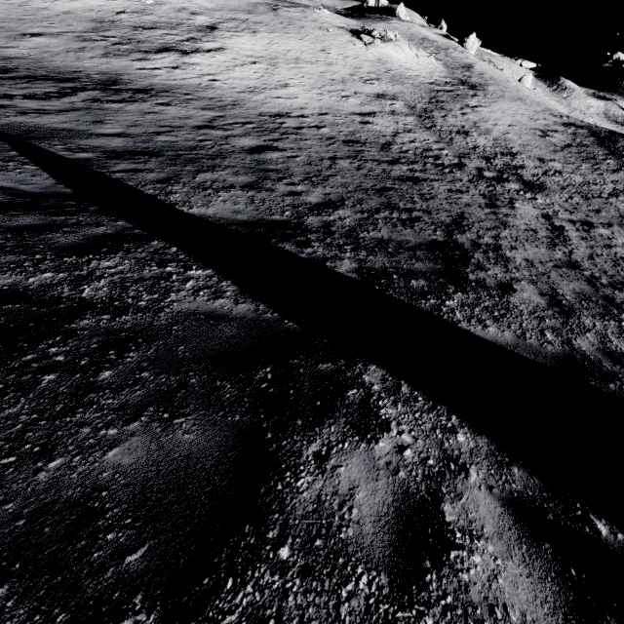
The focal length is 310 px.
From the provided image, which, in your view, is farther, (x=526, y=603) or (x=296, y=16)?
(x=296, y=16)

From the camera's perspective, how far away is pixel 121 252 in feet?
14.2

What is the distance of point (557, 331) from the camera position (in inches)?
213

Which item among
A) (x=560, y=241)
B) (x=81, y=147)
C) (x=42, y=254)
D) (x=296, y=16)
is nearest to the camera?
(x=42, y=254)

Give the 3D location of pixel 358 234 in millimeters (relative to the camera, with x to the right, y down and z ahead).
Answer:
(1103, -1846, 7430)

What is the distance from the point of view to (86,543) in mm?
1472

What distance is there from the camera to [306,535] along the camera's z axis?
173 cm

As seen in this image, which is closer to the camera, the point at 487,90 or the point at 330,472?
the point at 330,472

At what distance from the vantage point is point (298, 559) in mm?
1623

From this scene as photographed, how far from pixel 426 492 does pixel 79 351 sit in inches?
116

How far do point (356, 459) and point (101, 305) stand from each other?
302 centimetres

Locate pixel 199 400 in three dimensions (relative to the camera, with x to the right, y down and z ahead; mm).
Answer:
(-876, 686, 2426)

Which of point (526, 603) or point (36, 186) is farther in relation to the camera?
point (36, 186)

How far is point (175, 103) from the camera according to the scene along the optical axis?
14883mm

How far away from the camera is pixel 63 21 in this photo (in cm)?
2105

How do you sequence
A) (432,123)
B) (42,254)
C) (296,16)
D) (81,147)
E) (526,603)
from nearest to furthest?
(526,603) < (42,254) < (81,147) < (432,123) < (296,16)

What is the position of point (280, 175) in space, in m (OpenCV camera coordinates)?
(-1.00, -4.27, 9.80)

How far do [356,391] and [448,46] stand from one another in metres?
70.4

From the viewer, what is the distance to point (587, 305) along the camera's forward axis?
6656mm

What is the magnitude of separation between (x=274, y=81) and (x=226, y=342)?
2417 cm

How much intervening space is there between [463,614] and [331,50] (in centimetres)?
3750

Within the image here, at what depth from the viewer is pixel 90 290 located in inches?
138

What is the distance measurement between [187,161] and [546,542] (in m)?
10.9
